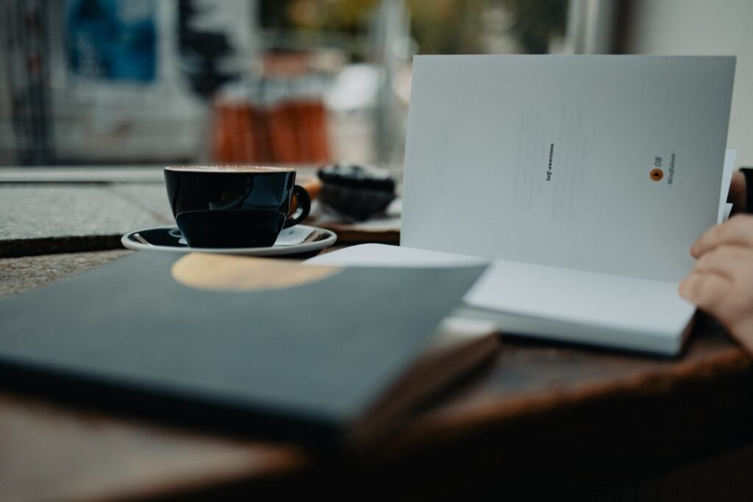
The open book at pixel [565, 188]: more than 40 cm from the lens or not? Reply YES or NO.
YES

So how far away from us is the black coffee cup at pixel [233, 203] in this picture (cm)? Round it.
66 cm

the depth at the spot at [492, 73] (cm)? Round it.
65 cm

Depth estimate for the spot at [589, 265], please. Report lengths in cm. Round it.
63 cm

quick q: the spot at [599, 189] under 40 cm from the cam? Reply YES or NO.
NO

Under 80 cm from the camera, the spot at [10, 397]? Reply YES or NO.
YES

